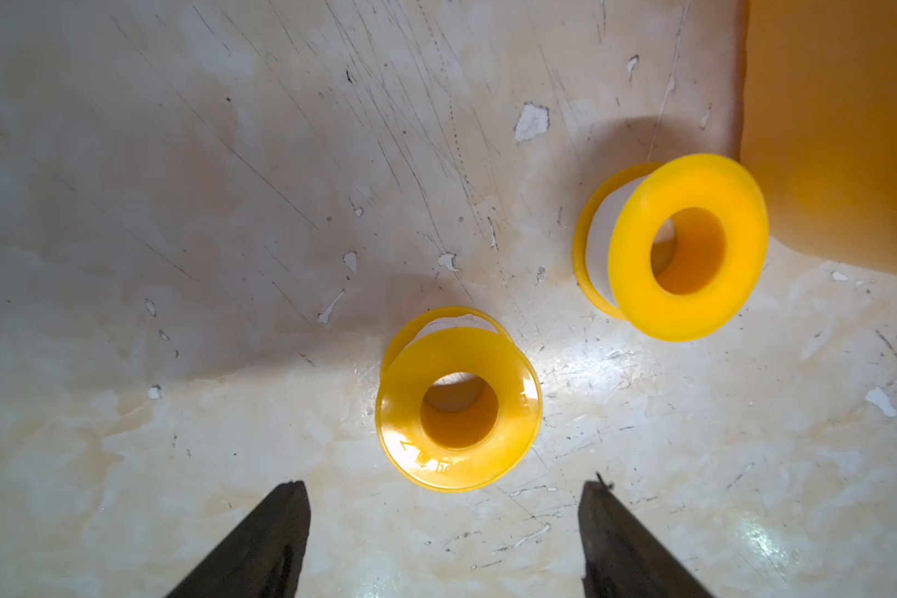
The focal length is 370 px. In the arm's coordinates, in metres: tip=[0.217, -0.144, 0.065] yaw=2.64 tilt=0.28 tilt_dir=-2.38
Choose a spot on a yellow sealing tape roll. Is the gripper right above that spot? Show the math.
Yellow sealing tape roll: at (459, 422)
Going straight down, the gripper lands at: (425, 440)
Error right in the picture ≈ 0.013 m
Error up in the picture ≈ -0.002 m
Picture right, in the arm's axes = (cos(yaw), sin(yaw)) = (cos(2.64), sin(2.64)) = (-0.877, 0.481)
Picture up, in the arm's axes = (-sin(yaw), cos(yaw)) = (-0.481, -0.877)
Move = error right * picture right + error up * picture up = 0.013 * (-0.877, 0.481) + (-0.002) * (-0.481, -0.877) = (-0.010, 0.008) m
Target = tip + move = (0.217, -0.144) + (-0.010, 0.008) = (0.207, -0.136) m
Distance to move = sqrt((-0.010)^2 + 0.008^2) = 0.013 m
Lined up (within 0.02 m)? 0.013 < 0.02, so yes
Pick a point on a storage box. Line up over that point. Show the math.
Storage box: at (846, 123)
Going straight down, the gripper lands at: (425, 440)
Error right in the picture ≈ 0.112 m
Error up in the picture ≈ 0.092 m
Picture right, in the arm's axes = (cos(yaw), sin(yaw)) = (cos(2.64), sin(2.64)) = (-0.877, 0.481)
Picture up, in the arm's axes = (-sin(yaw), cos(yaw)) = (-0.481, -0.877)
Move = error right * picture right + error up * picture up = 0.112 * (-0.877, 0.481) + 0.092 * (-0.481, -0.877) = (-0.142, -0.027) m
Target = tip + move = (0.217, -0.144) + (-0.142, -0.027) = (0.075, -0.171) m
Distance to move = sqrt((-0.142)^2 + (-0.027)^2) = 0.145 m
Already lined up (within 0.02 m)? 0.145 >= 0.02, so no
